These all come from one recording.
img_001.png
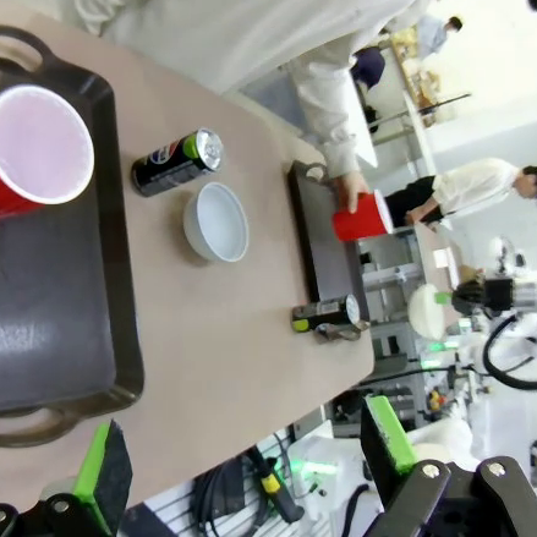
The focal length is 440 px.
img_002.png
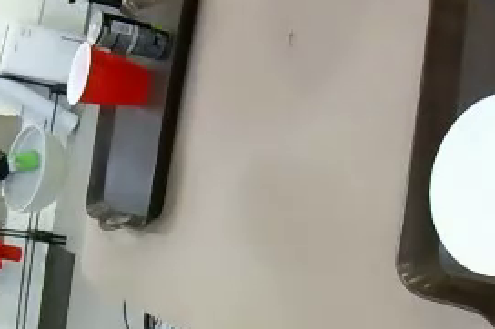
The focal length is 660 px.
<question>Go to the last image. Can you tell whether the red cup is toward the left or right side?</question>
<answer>left</answer>
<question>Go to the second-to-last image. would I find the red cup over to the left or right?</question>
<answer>right</answer>
